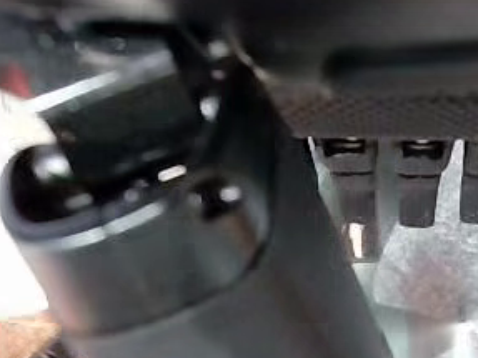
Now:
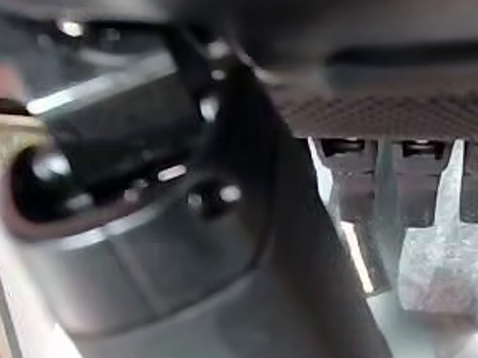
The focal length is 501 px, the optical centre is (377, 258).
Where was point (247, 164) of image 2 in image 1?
on the gripper
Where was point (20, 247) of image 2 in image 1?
on the gripper
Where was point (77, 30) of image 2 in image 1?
moved
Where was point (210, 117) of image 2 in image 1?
on the gripper
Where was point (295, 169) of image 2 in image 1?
on the gripper
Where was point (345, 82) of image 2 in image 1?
on the gripper
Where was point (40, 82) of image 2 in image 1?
on the gripper
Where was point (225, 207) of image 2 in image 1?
on the gripper
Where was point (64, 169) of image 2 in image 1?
on the gripper
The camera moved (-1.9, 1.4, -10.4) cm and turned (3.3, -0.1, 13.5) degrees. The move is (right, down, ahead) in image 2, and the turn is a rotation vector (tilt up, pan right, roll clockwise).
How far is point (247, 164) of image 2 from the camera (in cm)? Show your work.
Same point in image 1: it moves with the camera, so can't triangulate
Depth ≈ 6.4 cm
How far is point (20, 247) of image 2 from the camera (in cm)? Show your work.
Same point in image 1: it moves with the camera, so can't triangulate
Depth ≈ 6.3 cm
